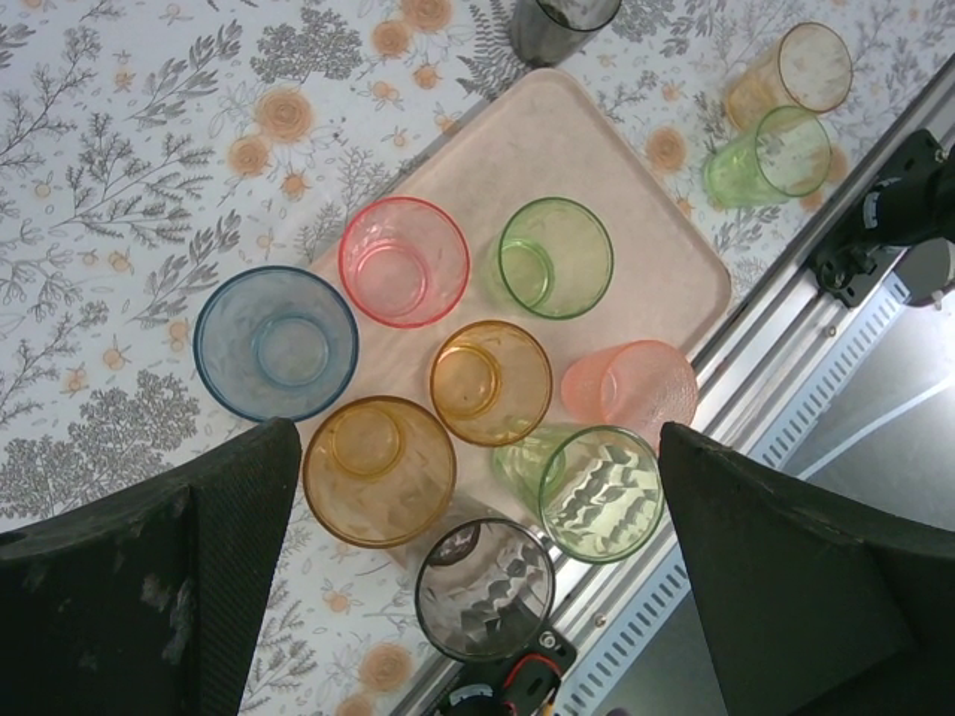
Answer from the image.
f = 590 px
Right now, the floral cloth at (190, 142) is 39 centimeters from the gripper tips.
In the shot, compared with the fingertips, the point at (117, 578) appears lower.
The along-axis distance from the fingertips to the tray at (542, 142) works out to 37 centimeters.
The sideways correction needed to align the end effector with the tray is 5 centimeters to the right.
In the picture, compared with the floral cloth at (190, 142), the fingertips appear lower.
